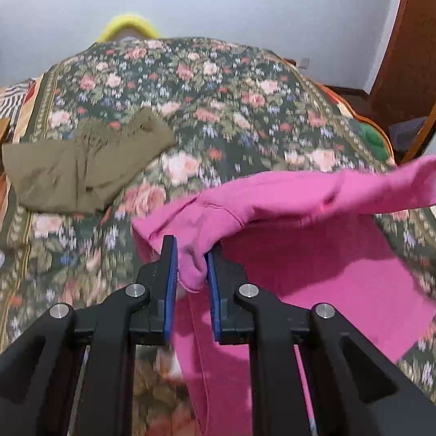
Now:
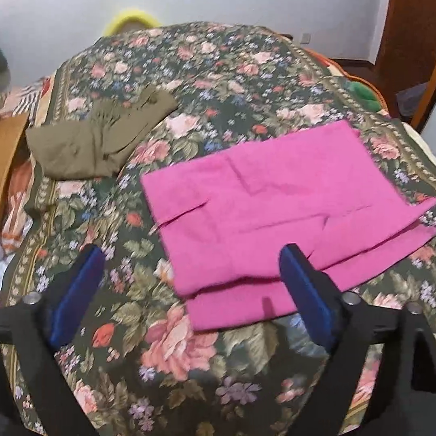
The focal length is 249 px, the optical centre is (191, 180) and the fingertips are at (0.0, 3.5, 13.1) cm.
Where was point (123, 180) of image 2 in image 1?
[110, 234]
